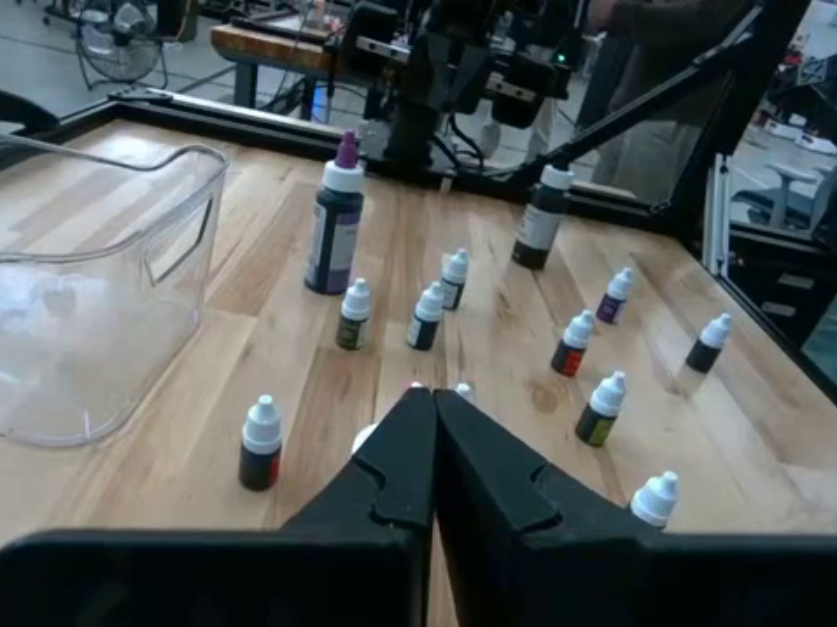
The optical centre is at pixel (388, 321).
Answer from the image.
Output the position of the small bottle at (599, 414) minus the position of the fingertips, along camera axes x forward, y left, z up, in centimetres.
(22.2, -11.4, -3.6)
